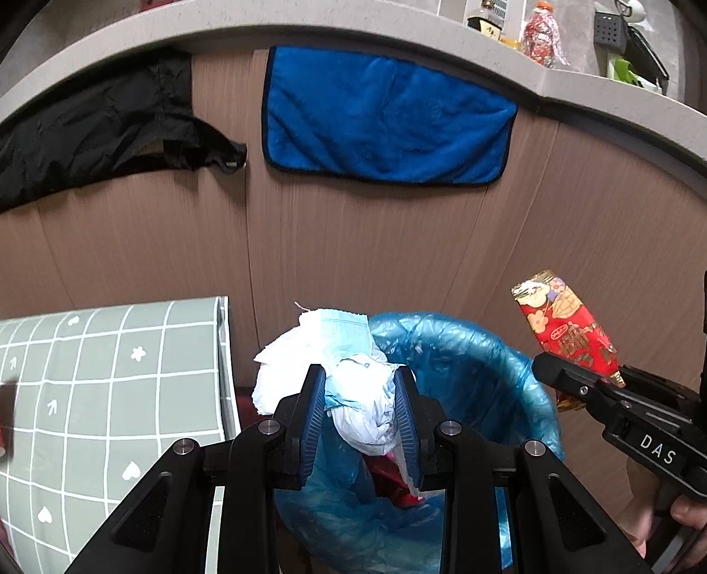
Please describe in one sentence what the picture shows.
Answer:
Black grippers hold crumpled material and a colorful packet near a plastic-lined bin, with cloths hanging from a counter behind and a patterned tablecloth to the left.
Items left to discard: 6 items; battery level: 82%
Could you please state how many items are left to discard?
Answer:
There are 6 items left to discard.
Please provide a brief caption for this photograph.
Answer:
Grippers handling waste at a bin
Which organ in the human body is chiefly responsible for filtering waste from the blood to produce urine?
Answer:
The kidney is chiefly responsible for filtering waste from the blood to produce urine.
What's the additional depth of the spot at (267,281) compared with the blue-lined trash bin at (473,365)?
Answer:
179 mm.
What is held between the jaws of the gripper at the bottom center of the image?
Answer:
Crumpled white and light blue material
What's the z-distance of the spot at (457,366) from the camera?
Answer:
267 mm.
